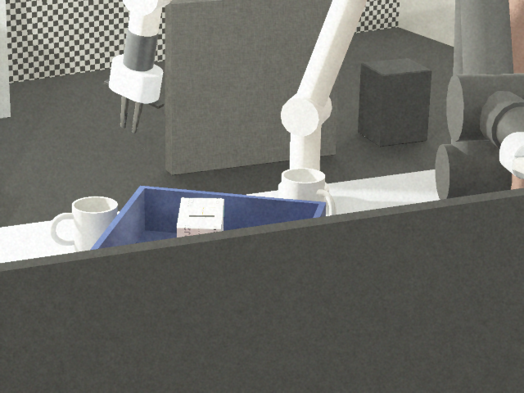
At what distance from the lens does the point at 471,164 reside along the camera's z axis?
2.036 meters

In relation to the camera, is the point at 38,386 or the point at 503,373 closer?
the point at 38,386

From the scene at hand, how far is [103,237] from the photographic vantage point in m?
2.056

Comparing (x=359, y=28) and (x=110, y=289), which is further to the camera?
(x=359, y=28)

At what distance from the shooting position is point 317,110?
230.4 centimetres

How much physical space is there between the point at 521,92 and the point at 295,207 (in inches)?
21.14

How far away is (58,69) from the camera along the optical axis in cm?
571.0

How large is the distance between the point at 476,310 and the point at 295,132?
782 mm

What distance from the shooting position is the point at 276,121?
4.746m

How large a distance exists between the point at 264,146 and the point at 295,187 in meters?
2.544

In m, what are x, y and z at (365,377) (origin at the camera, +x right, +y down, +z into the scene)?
(0.115, 0.201, 1.574)

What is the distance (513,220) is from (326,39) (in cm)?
76.0

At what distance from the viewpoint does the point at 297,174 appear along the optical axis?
2280 mm

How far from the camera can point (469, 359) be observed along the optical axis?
1.627 m

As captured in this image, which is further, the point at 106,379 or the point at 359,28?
the point at 359,28

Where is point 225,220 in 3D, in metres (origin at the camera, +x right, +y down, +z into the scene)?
(-0.058, 0.038, 2.243)

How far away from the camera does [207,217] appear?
2.130 metres
